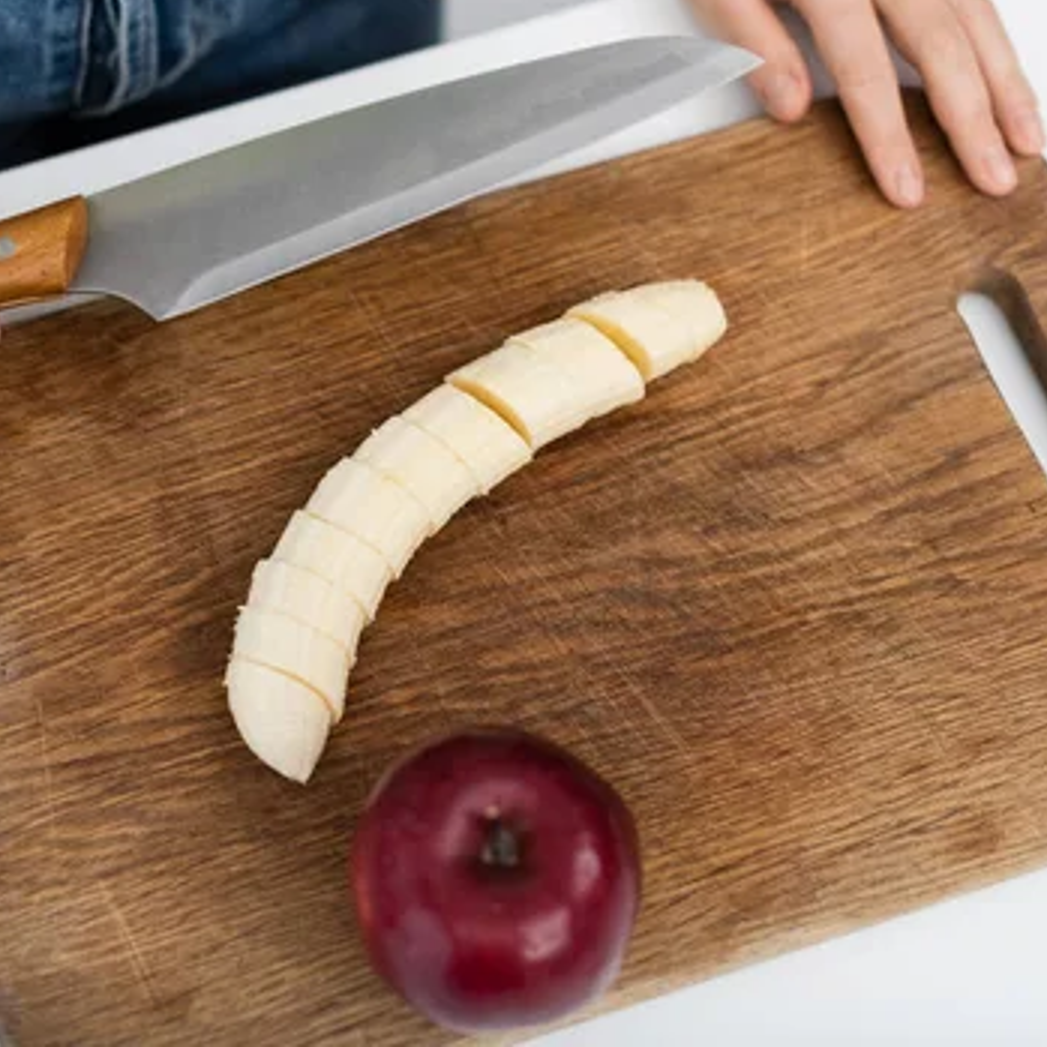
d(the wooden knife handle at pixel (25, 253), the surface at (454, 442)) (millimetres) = 127
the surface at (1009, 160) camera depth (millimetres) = 768
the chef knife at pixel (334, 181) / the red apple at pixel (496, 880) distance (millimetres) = 214
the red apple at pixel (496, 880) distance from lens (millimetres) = 621
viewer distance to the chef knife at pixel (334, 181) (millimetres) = 736
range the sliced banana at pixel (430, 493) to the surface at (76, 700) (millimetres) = 108
